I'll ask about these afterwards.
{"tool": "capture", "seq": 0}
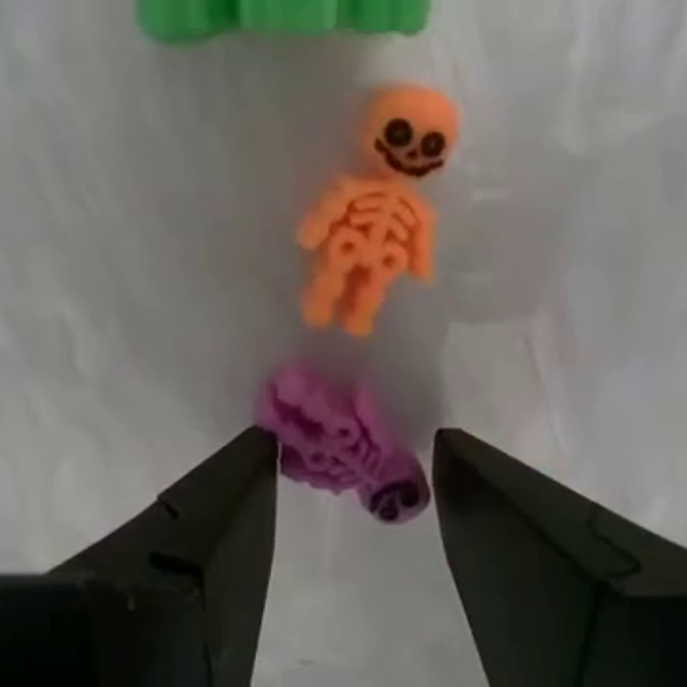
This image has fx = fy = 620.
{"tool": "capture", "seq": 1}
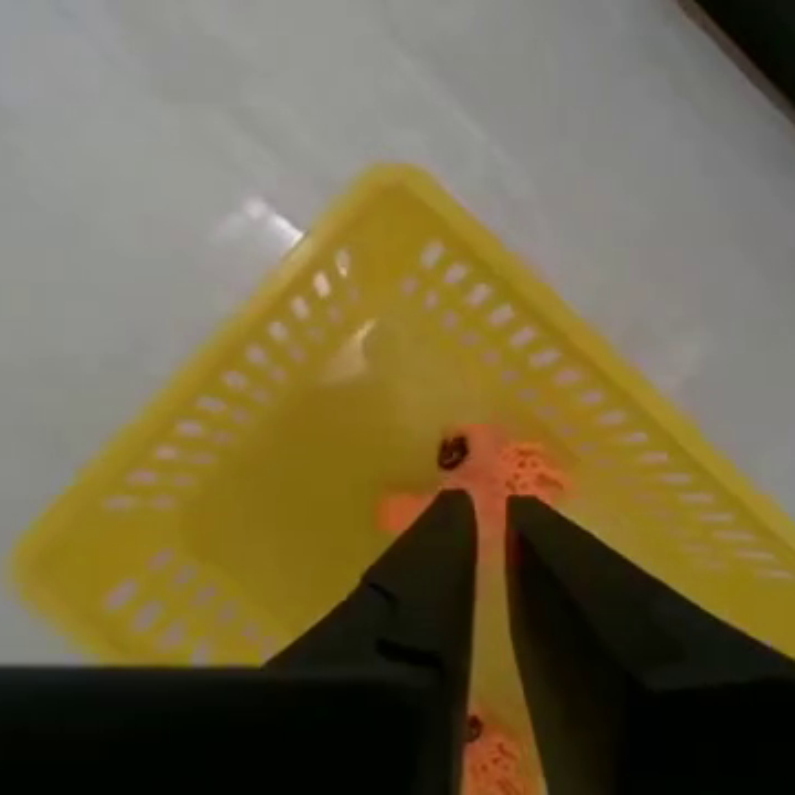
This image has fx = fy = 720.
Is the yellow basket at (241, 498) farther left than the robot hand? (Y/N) Y
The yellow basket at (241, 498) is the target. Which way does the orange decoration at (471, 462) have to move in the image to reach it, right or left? left
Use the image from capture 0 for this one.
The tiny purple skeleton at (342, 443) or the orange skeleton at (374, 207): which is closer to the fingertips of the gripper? the tiny purple skeleton
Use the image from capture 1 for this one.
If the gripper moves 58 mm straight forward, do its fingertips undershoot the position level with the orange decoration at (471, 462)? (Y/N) Y
